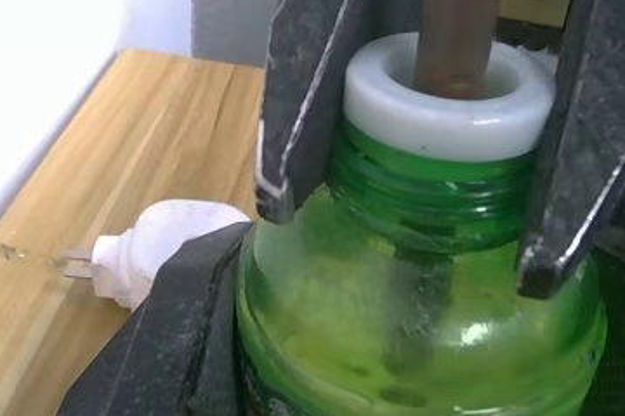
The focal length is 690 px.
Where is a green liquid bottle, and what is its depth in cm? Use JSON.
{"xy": [419, 361], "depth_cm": 6.5}
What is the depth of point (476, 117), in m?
0.060
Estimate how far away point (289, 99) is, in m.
0.072
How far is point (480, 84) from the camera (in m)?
0.065
